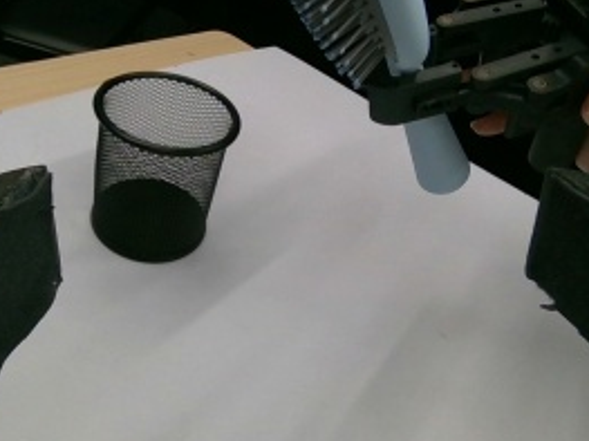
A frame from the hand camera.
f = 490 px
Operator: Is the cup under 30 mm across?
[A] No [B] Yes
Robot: [A]
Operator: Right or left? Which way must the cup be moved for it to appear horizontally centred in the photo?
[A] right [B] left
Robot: [A]
